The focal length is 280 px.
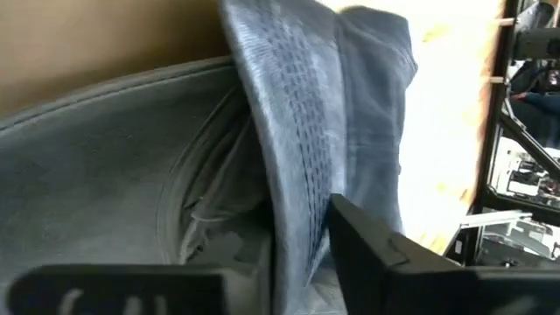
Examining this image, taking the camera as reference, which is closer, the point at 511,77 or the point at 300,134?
the point at 300,134

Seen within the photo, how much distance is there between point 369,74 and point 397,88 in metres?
0.02

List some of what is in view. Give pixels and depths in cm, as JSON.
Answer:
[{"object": "blue hat", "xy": [297, 131], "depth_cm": 9.4}]

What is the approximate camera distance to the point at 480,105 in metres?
0.56

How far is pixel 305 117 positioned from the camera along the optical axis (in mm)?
98

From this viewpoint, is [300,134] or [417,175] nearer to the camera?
[300,134]

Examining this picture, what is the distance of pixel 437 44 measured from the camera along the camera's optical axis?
336mm

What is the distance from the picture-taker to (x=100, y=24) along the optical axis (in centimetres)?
10.5

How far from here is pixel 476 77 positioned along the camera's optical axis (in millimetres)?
493

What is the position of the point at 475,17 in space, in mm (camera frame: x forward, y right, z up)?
(416, 288, 212)

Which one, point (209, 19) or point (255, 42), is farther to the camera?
point (209, 19)

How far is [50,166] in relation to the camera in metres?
0.10

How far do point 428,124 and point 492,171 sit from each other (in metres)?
0.46

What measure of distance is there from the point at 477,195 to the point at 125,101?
2.785 ft

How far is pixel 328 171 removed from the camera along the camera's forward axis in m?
0.11

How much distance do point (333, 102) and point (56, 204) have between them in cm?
11.0

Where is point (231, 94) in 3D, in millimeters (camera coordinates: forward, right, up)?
(119, -21, 28)

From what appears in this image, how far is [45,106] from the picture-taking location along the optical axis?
9.5 cm
